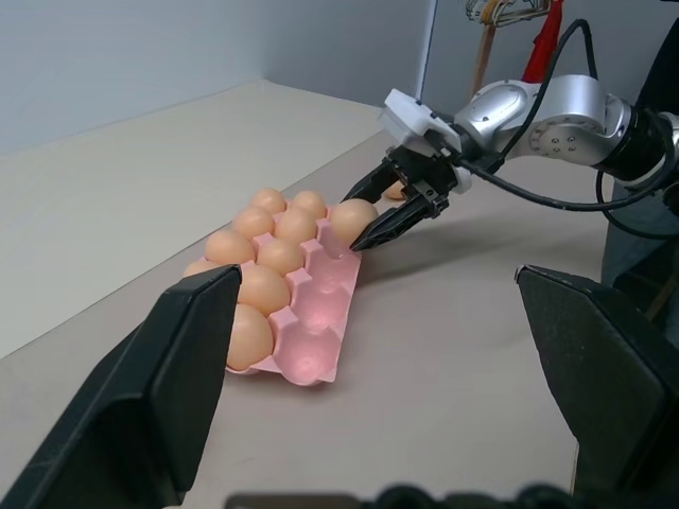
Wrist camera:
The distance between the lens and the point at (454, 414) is 27.4cm.
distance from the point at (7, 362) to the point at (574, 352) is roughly 36.2cm
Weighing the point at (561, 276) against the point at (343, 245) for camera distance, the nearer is the point at (561, 276).
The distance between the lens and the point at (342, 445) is 25.4cm.
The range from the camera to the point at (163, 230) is 44.9cm.
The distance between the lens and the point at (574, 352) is 8.1cm.
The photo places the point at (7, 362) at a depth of 29.7cm.
